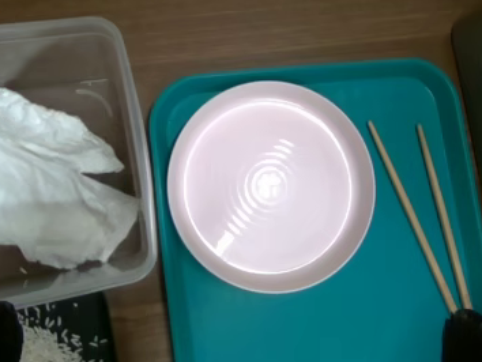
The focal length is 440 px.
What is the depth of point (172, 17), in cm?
42.2
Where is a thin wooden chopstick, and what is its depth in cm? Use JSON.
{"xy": [383, 153], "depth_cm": 43.2}
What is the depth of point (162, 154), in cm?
39.3
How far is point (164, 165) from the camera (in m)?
0.392
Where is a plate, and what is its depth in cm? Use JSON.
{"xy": [270, 181], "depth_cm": 40.5}
